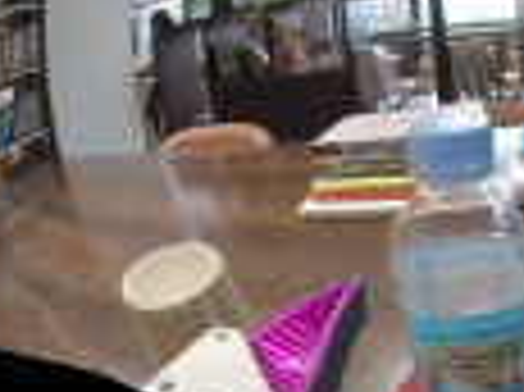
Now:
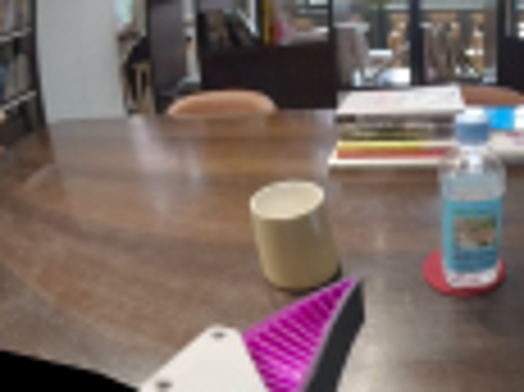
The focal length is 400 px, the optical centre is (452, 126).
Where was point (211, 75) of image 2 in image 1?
[224, 108]
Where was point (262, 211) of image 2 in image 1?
[132, 290]
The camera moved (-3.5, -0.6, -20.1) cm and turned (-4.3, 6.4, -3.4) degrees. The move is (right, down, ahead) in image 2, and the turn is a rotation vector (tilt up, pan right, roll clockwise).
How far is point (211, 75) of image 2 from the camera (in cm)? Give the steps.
Same point in image 1: (224, 108)
Lens distortion: too large to triangulate
Depth by eye ≈ 168.8 cm
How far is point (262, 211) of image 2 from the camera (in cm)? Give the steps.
Same point in image 1: (132, 290)
Lens distortion: too large to triangulate
Depth by eye ≈ 35.0 cm
